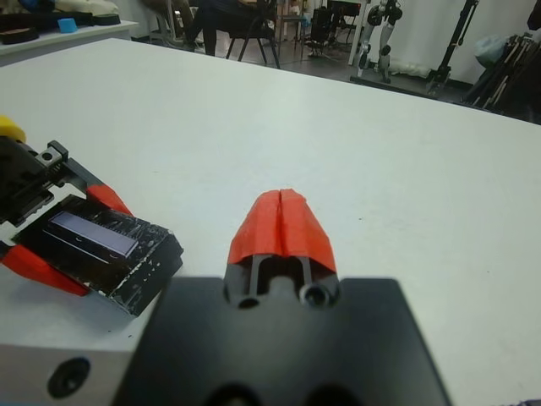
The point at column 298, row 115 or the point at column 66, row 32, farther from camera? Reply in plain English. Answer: I'd go with the point at column 66, row 32.
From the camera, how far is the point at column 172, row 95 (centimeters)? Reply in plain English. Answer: I'd estimate 42.7 cm.
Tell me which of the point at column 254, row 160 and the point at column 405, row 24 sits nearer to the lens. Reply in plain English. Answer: The point at column 254, row 160 is nearer.
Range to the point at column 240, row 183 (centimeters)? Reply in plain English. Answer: About 27.2 cm.
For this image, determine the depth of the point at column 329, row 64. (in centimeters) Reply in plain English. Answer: 282.9 cm, roughly.
